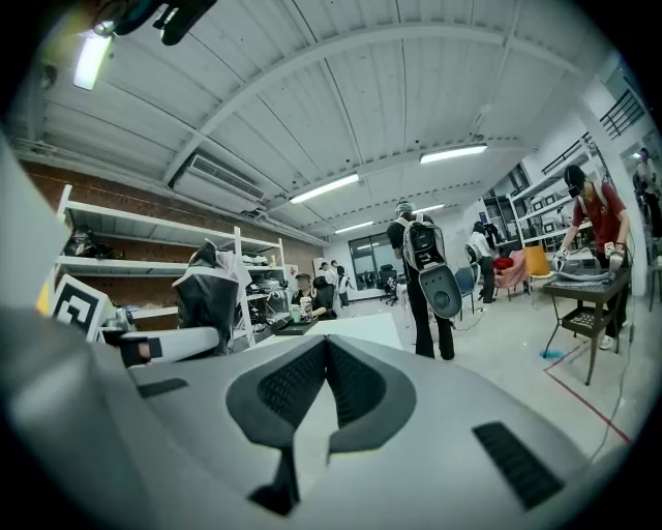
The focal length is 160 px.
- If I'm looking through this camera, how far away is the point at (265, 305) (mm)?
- Approximately 2888 mm.
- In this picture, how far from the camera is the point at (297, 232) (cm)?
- Approximately 418.9 cm.
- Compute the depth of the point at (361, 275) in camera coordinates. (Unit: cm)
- Approximately 511.0 cm.
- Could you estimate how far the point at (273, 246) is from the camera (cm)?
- Approximately 277.2 cm.
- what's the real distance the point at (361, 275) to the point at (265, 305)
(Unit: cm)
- Approximately 324.6 cm.
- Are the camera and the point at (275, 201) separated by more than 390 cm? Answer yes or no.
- No.
